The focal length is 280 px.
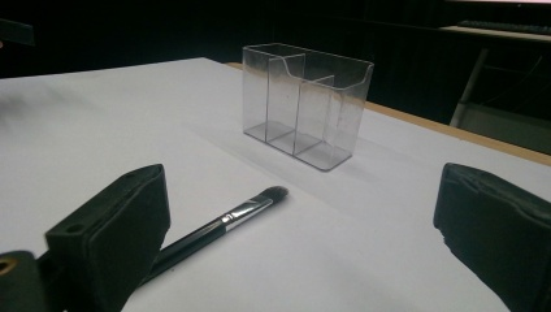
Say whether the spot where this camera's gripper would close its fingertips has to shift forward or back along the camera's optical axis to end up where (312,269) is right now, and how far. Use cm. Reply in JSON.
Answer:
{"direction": "forward", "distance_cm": 7.2}

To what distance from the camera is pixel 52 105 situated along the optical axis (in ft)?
1.289

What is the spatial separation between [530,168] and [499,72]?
1.462 meters

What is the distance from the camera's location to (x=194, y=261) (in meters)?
0.185

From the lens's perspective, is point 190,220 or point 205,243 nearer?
point 205,243

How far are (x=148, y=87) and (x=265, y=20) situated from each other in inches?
48.59

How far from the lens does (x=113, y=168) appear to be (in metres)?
0.273

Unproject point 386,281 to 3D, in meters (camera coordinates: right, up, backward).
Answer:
(0.071, -0.081, -0.180)

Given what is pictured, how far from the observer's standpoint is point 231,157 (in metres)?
0.302

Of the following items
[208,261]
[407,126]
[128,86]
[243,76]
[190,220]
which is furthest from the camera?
[128,86]

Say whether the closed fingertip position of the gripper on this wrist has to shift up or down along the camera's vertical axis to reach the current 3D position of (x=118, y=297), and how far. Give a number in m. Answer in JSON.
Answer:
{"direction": "down", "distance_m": 0.023}

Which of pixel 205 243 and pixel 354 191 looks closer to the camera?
pixel 205 243

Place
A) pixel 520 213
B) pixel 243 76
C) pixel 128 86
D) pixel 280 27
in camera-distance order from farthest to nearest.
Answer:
pixel 280 27
pixel 128 86
pixel 243 76
pixel 520 213

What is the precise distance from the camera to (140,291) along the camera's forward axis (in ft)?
0.539

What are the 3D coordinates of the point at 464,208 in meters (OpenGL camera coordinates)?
(0.050, -0.014, -0.075)

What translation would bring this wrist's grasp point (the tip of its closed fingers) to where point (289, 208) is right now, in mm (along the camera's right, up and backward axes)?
(3, -38, -123)

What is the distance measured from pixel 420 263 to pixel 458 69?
1.938m

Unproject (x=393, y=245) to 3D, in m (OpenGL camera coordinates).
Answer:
(0.087, -0.066, -0.207)

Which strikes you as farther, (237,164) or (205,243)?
(237,164)

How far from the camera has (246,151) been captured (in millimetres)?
317

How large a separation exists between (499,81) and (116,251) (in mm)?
1875

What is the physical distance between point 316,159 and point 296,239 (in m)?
0.104

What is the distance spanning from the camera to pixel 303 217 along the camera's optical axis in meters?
0.227

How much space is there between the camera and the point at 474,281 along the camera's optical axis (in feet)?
0.601

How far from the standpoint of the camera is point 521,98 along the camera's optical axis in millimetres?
1413

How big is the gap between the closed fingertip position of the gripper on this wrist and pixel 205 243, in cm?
11.4

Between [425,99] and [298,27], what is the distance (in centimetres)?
102.3
